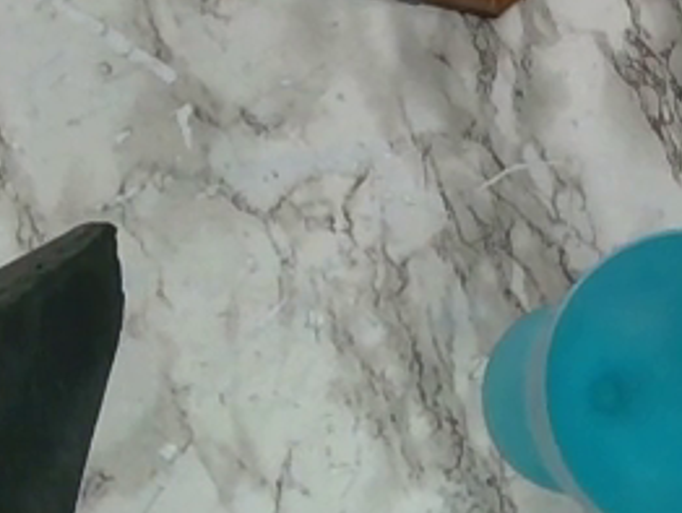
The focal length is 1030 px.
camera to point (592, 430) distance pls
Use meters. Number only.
0.250

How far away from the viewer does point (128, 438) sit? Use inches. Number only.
16.3

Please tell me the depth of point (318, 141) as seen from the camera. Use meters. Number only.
0.430

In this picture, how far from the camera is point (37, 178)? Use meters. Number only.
0.429

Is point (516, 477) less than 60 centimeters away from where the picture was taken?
Yes

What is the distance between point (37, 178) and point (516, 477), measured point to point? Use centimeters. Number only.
22.5

